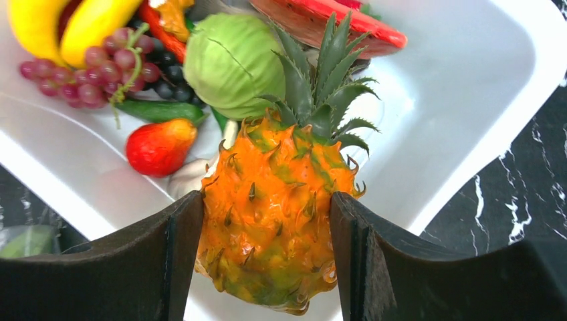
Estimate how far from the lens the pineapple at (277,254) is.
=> about 5.2 inches
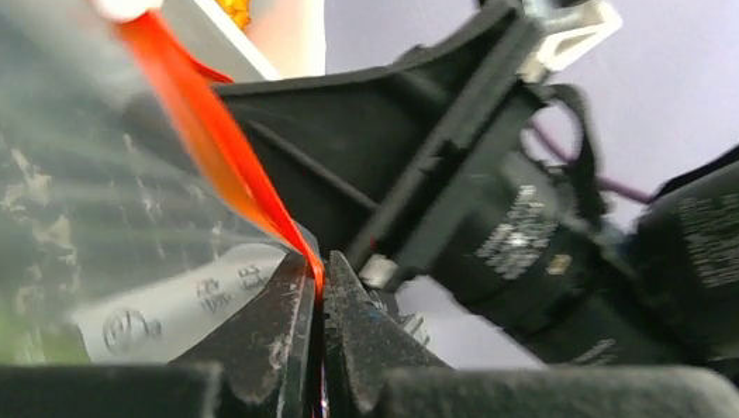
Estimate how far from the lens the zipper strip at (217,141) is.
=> about 6.7 inches
